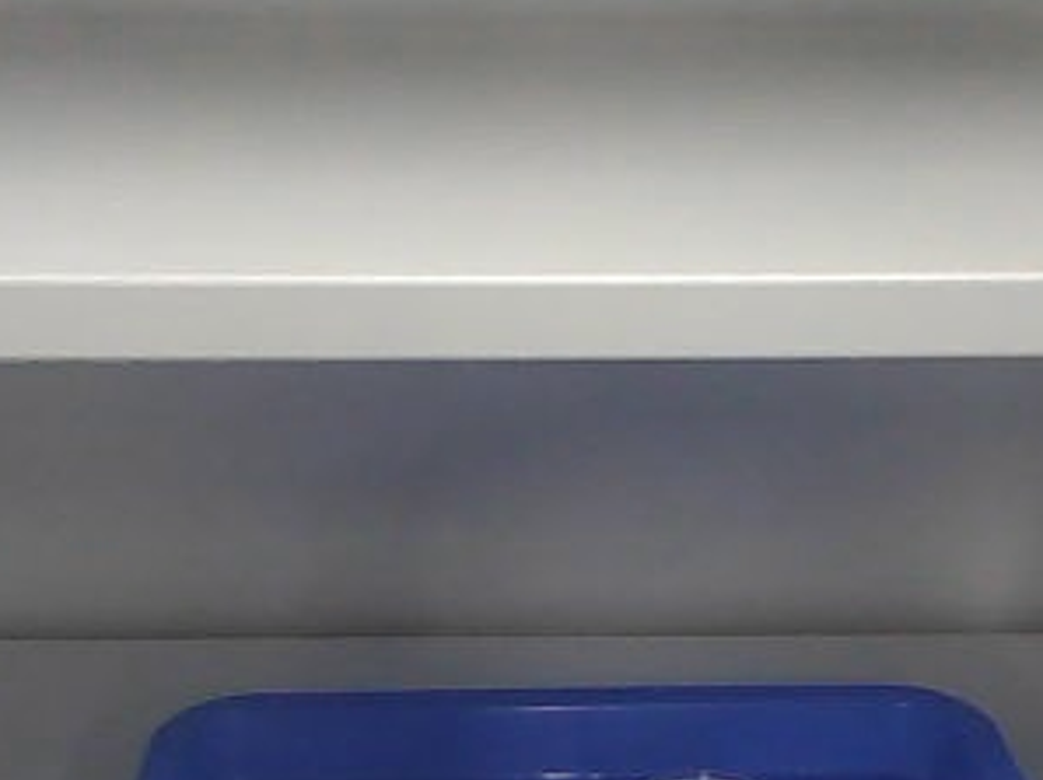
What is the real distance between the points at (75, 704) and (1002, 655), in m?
0.416
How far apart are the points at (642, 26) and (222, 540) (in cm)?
29.7
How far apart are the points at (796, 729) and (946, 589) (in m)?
0.159
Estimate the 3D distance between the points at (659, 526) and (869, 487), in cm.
9.8
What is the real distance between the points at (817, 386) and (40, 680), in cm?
37.2
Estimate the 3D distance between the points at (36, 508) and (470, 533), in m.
0.198
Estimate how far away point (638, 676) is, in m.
0.778
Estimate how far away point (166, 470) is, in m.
0.779
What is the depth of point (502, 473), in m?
0.790
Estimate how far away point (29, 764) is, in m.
0.713
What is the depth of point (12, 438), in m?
0.772
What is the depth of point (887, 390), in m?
0.773
